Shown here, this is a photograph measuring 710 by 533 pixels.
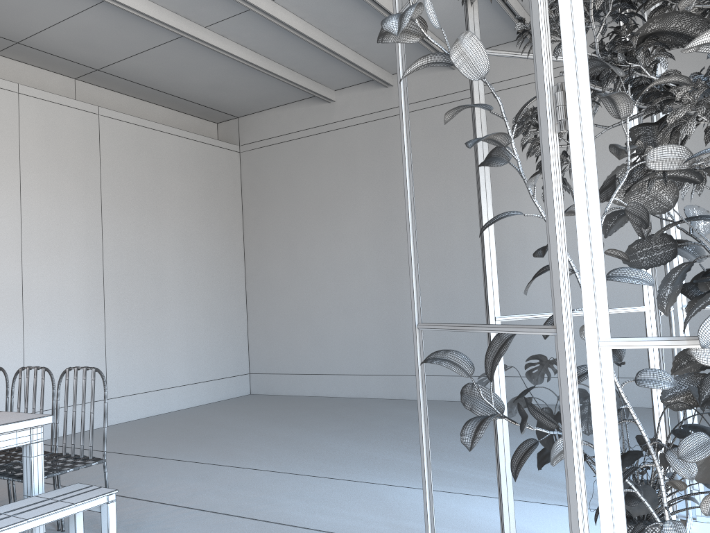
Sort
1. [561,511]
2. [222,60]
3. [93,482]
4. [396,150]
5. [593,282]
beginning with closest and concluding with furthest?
[593,282]
[561,511]
[93,482]
[222,60]
[396,150]

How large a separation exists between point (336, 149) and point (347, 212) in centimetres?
93

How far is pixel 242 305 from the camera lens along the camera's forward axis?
9.44 meters

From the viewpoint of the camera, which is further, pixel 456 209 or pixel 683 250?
pixel 456 209

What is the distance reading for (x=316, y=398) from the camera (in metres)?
8.63

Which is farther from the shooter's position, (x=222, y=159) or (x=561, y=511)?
(x=222, y=159)

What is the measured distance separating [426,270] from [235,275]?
10.2 ft

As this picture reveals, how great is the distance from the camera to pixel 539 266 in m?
7.17

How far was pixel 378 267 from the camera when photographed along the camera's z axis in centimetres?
831

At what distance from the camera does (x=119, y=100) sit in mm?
8364

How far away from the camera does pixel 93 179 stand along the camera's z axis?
739cm

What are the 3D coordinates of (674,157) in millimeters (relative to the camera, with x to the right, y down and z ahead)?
(886, -303, 1707)

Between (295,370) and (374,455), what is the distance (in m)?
4.02

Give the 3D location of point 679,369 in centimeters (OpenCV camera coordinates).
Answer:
(129, 41, 245)

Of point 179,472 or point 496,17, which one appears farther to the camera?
point 496,17

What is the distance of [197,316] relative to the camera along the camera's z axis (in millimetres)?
8638

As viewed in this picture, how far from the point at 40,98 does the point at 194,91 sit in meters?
2.12

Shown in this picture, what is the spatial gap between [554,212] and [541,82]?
0.30 metres

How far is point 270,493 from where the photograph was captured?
166 inches

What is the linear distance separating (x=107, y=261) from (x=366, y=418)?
3.64m

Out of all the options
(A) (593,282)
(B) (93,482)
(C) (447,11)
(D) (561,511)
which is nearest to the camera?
(A) (593,282)

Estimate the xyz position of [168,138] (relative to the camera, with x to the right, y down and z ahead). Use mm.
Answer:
(-2562, -1761, 8463)

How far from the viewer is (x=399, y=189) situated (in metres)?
8.17
